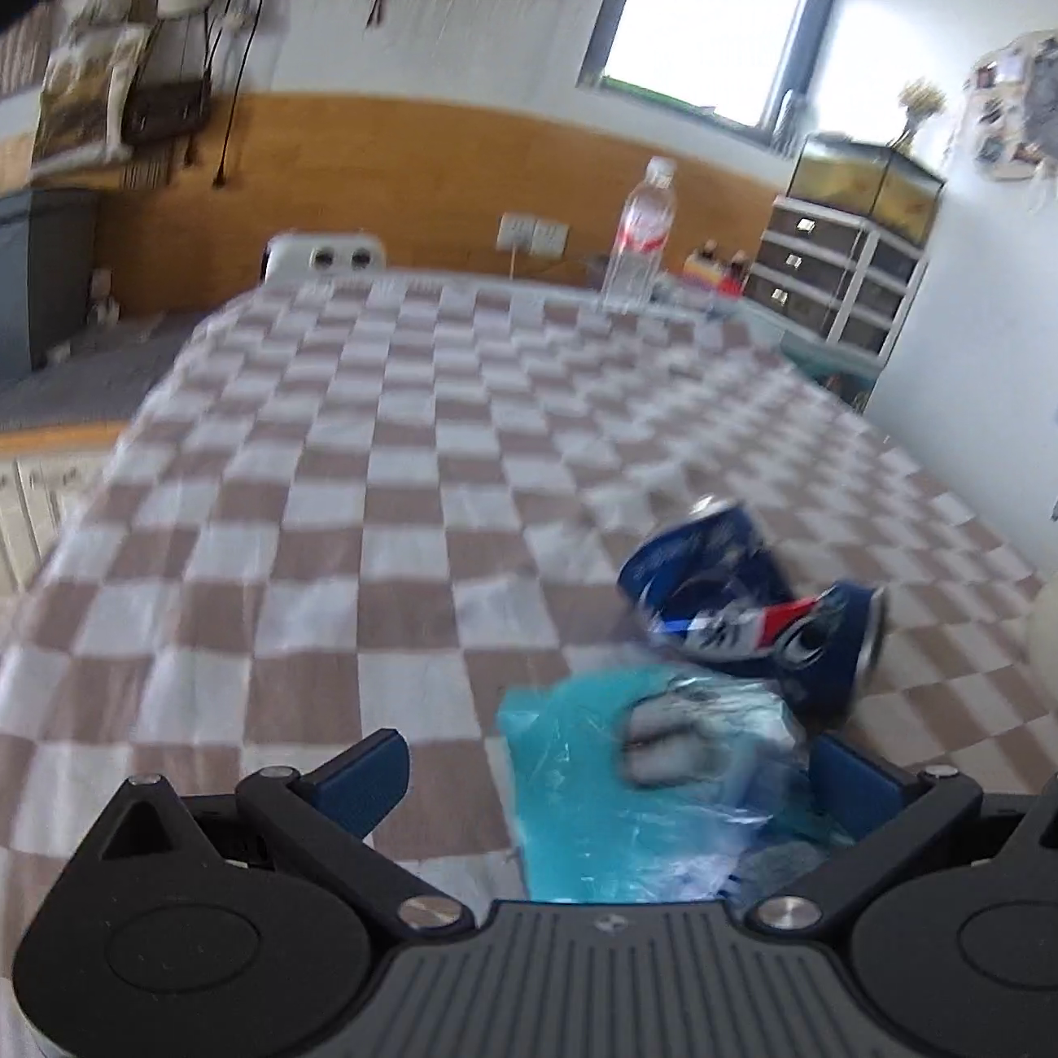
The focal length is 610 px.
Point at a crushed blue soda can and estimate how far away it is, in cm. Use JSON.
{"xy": [707, 585], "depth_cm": 22.7}
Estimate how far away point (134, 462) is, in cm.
24.6
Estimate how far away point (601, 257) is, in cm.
137.2
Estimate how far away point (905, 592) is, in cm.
33.9
